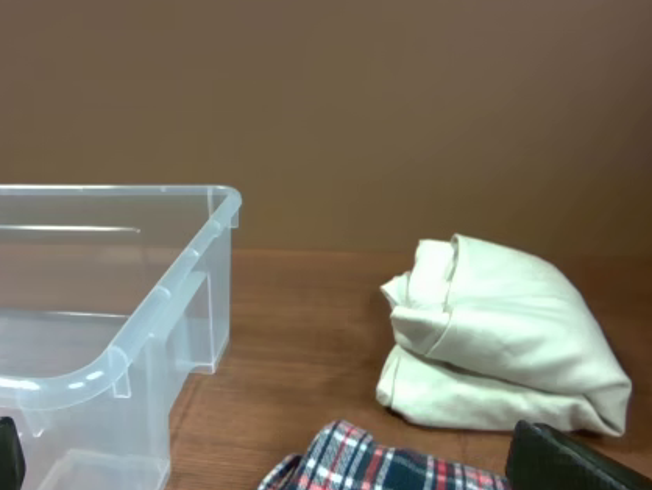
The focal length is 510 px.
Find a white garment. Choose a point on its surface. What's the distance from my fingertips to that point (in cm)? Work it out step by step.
Where the fingertips would meet: pixel (276, 444), depth: about 9.5 cm
White garment: pixel (503, 359), depth: about 32.8 cm
Forward = object depth - fingertip depth = 32.8 - 9.5 = 23.3 cm
Right of the fingertips: about 14.7 cm
Down from the fingertips: about 3.1 cm
Total distance = sqrt(forward^2 + right^2 + down^2) = sqrt(23.3^2 + 14.7^2 + 3.1^2) = 27.7 cm
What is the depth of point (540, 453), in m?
0.086
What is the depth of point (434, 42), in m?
0.513
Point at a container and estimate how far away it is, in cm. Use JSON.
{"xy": [24, 301], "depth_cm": 51.3}
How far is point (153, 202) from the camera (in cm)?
44.3
